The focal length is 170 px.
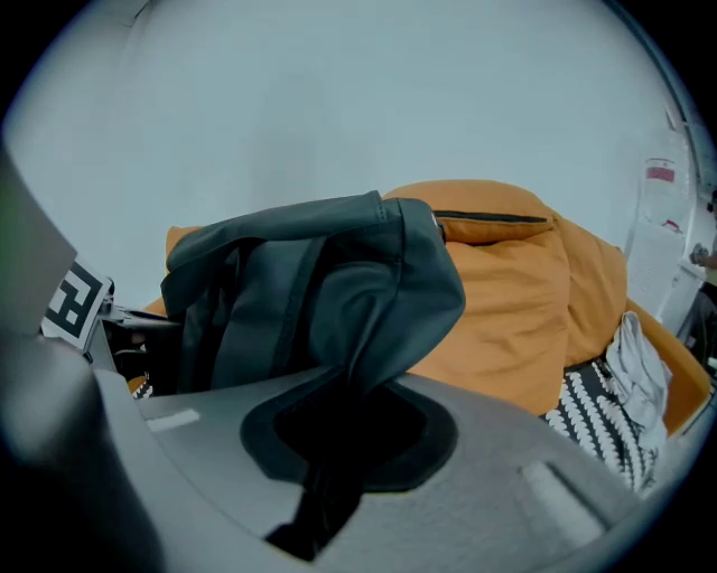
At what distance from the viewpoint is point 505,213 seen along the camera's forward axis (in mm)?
215

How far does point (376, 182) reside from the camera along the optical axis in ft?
1.171

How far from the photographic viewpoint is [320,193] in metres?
0.382

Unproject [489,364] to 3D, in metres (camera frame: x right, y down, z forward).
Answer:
(0.179, 0.108, 0.184)

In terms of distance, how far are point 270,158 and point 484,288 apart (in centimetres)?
53.9

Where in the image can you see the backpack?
(314, 291)

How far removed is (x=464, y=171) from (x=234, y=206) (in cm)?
62.7

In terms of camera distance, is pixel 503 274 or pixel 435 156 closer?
pixel 503 274

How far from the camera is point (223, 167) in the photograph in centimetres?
35.9

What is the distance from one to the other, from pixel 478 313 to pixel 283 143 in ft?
1.774

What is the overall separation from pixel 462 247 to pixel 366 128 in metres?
0.334

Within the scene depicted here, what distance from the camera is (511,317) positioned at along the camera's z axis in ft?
0.618

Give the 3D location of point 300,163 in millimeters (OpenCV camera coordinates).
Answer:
(-139, -297, 352)

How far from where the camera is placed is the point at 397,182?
13.86 inches

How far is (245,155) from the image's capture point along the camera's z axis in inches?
13.51

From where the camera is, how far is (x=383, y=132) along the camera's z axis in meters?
0.302

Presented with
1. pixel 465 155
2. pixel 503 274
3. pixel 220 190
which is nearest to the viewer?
pixel 503 274

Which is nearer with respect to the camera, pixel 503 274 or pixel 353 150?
pixel 503 274
